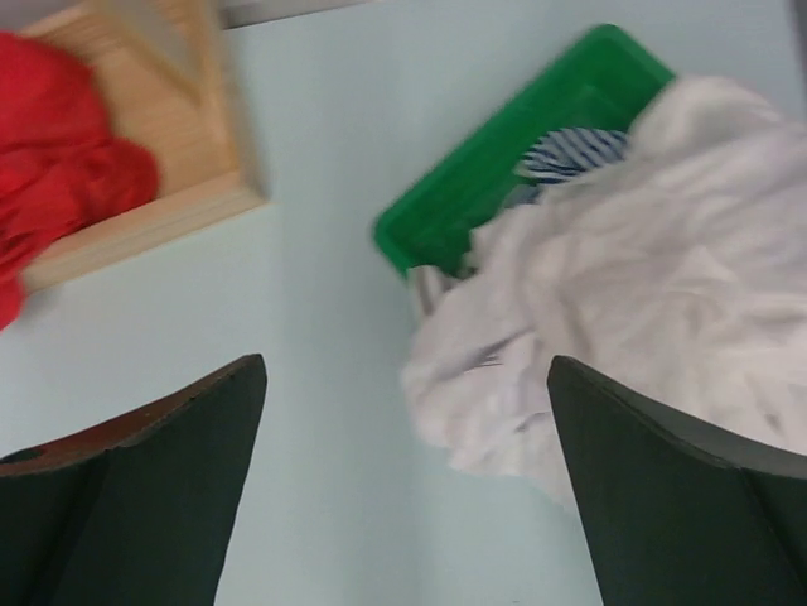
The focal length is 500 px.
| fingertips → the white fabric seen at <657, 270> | 7.8 inches. |
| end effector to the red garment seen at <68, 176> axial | 10.2 inches. |
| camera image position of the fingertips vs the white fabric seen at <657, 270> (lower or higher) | Lower. |
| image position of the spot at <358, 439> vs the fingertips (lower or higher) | Lower. |
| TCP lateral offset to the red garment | Left by 11.1 inches. |
